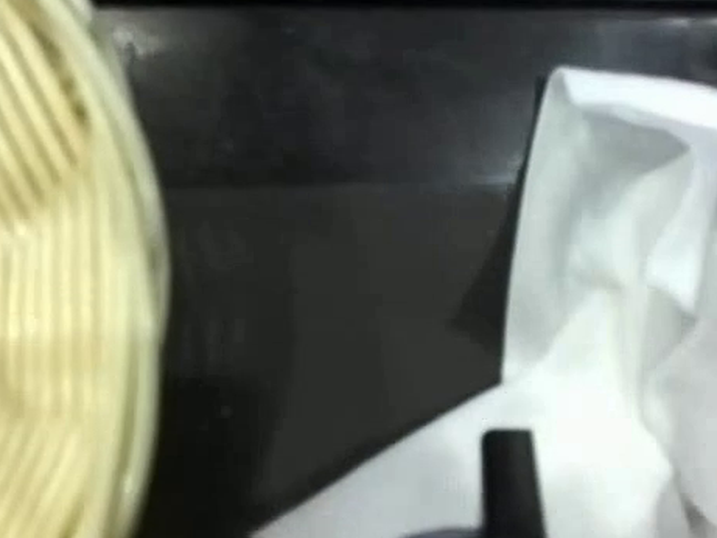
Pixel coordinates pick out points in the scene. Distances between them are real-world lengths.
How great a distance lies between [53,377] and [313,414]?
5.6 cm

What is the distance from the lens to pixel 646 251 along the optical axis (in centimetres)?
17.5

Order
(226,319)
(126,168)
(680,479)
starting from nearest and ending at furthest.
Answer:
(126,168) < (680,479) < (226,319)

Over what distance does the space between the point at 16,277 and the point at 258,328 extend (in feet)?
0.149

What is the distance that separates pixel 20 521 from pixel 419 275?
0.265 feet

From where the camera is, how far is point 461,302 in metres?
0.201

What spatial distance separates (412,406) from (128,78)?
73 mm

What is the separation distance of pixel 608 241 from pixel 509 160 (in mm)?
32

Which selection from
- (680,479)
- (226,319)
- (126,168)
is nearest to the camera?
(126,168)

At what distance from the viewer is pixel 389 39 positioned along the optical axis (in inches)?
8.09

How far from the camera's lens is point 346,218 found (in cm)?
20.1

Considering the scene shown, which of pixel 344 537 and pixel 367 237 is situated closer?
pixel 344 537

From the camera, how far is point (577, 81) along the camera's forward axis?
19.1cm

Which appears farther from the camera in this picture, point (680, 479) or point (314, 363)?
point (314, 363)

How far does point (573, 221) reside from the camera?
18.8cm

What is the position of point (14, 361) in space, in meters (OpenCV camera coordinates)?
(-0.047, 0.013, 0.162)

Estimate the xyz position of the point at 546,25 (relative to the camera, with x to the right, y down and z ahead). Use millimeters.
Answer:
(34, -44, 209)

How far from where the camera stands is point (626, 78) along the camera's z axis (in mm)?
189

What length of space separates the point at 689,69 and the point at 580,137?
0.126 ft

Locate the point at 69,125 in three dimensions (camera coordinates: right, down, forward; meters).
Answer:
(-0.036, -0.018, 0.151)

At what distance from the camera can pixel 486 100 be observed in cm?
20.6

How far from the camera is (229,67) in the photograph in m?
0.202
